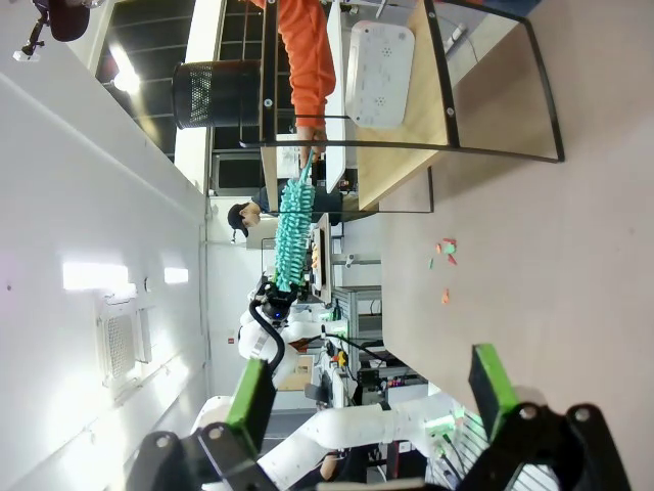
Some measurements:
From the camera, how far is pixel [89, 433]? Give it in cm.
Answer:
Roughly 226 centimeters from the viewpoint.
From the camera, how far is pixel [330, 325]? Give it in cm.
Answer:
Roughly 319 centimeters from the viewpoint.
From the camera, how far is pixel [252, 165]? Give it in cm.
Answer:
Roughly 653 centimeters from the viewpoint.
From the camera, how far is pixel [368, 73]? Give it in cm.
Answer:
Roughly 42 centimeters from the viewpoint.
